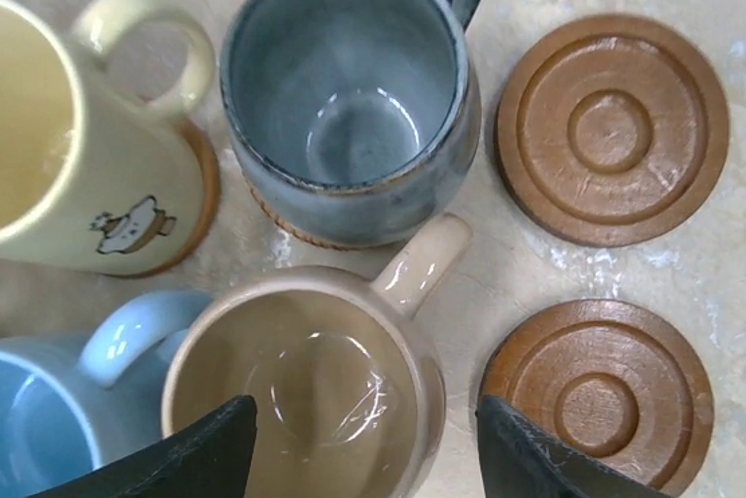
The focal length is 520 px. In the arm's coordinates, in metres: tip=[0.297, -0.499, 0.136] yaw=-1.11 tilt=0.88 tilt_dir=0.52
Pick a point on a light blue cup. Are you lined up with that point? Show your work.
Light blue cup: pixel (26, 447)
Going straight down, the gripper lands at: (390, 383)
Error right in the picture ≈ -0.172 m
Error up in the picture ≈ -0.031 m
Picture right, in the arm's axes = (cos(yaw), sin(yaw)) = (cos(-1.11), sin(-1.11)) = (0.445, -0.896)
Picture up, in the arm's axes = (-sin(yaw), cos(yaw)) = (0.896, 0.445)
Move = error right × picture right + error up × picture up = -0.172 × (0.445, -0.896) + (-0.031) × (0.896, 0.445) = (-0.104, 0.140) m
Target = tip + move = (0.297, -0.499) + (-0.104, 0.140) = (0.193, -0.359) m
Length of the move = √((-0.104)² + 0.140²) = 0.174 m
Lined up (within 0.02 m)? 0.174 ≥ 0.02, so no
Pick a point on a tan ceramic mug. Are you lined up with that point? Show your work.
Tan ceramic mug: pixel (329, 353)
Going straight down, the gripper lands at: (390, 383)
Error right in the picture ≈ -0.030 m
Error up in the picture ≈ 0.014 m
Picture right, in the arm's axes = (cos(yaw), sin(yaw)) = (cos(-1.11), sin(-1.11)) = (0.445, -0.896)
Picture up, in the arm's axes = (-sin(yaw), cos(yaw)) = (0.896, 0.445)
Move = error right × picture right + error up × picture up = -0.030 × (0.445, -0.896) + 0.014 × (0.896, 0.445) = (-0.001, 0.033) m
Target = tip + move = (0.297, -0.499) + (-0.001, 0.033) = (0.296, -0.466) m
Length of the move = √((-0.001)² + 0.033²) = 0.033 m
Lined up (within 0.02 m)? 0.033 ≥ 0.02, so no
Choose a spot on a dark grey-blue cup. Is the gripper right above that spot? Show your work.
Dark grey-blue cup: pixel (350, 91)
Going straight down, the gripper lands at: (390, 383)
Error right in the picture ≈ -0.019 m
Error up in the picture ≈ 0.135 m
Picture right, in the arm's axes = (cos(yaw), sin(yaw)) = (cos(-1.11), sin(-1.11)) = (0.445, -0.896)
Picture up, in the arm's axes = (-sin(yaw), cos(yaw)) = (0.896, 0.445)
Move = error right × picture right + error up × picture up = -0.019 × (0.445, -0.896) + 0.135 × (0.896, 0.445) = (0.113, 0.077) m
Target = tip + move = (0.297, -0.499) + (0.113, 0.077) = (0.410, -0.422) m
Length of the move = √(0.113² + 0.077²) = 0.137 m
Lined up (within 0.02 m)? 0.137 ≥ 0.02, so no
